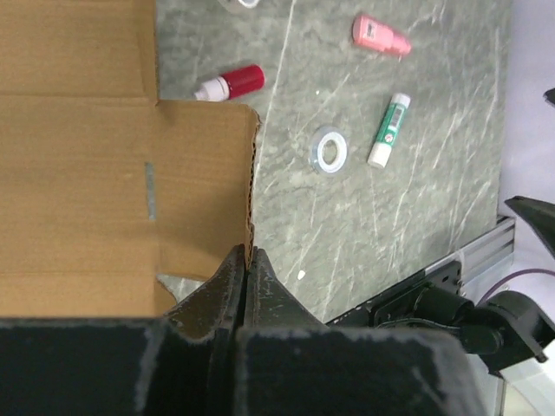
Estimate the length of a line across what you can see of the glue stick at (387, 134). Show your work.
Real span ≈ 8.6 cm
Endpoints: (375, 166), (403, 93)
Span in the image = √((403 - 375)² + (166 - 93)²) = 78 px
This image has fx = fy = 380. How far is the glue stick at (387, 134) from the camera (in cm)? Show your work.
Distance = focal length · real span / span in the image = 380 · 8.6 / 78 = 41.9 cm
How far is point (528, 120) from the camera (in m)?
0.597
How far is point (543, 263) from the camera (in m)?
0.650
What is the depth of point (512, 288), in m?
0.699
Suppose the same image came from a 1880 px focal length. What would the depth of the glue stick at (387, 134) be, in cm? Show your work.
Distance = focal length · real span / span in the image = 1880 · 8.6 / 78 = 207.3 cm
